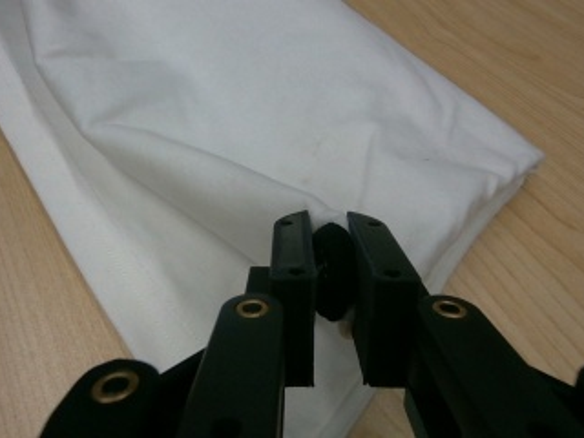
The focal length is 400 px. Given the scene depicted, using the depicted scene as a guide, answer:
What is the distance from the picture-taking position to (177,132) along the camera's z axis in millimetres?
168

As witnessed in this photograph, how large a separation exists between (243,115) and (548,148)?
0.508ft

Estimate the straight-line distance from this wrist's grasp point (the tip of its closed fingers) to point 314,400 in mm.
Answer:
42

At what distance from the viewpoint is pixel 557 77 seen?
0.24 meters

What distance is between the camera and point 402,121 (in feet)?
0.59

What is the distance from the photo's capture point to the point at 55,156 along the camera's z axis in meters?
0.17

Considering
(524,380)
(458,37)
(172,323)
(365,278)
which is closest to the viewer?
(524,380)

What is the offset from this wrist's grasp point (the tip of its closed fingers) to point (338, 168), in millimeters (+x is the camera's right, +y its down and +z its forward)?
(11, -27, 49)

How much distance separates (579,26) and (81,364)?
355 mm

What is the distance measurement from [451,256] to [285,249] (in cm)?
9.4

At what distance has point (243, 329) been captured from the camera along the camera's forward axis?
0.209 ft

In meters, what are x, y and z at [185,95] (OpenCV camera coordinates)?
(-0.049, -0.056, 0.181)

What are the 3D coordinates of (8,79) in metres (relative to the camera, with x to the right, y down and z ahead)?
(-0.139, -0.068, 0.191)

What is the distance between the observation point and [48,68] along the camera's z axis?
0.18 meters

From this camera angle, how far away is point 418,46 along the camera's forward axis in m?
0.24

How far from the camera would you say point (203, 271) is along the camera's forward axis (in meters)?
0.13

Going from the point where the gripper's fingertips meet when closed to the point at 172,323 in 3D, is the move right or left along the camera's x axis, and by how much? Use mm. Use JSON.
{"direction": "left", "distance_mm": 43}

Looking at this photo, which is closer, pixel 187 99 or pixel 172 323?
pixel 172 323

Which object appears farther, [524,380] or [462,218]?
[462,218]

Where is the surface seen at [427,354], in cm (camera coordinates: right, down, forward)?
(2.2, 2.2, 6.4)

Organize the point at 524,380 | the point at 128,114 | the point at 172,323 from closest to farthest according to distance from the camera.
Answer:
the point at 524,380, the point at 172,323, the point at 128,114

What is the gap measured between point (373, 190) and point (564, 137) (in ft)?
0.43

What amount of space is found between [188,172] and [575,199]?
17.5 cm

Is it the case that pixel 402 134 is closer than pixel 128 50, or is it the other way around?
pixel 402 134

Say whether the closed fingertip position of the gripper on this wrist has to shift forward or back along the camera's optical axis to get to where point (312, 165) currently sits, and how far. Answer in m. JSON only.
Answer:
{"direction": "forward", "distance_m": 0.050}

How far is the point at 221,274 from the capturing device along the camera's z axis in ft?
0.42

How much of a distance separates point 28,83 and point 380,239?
192 millimetres
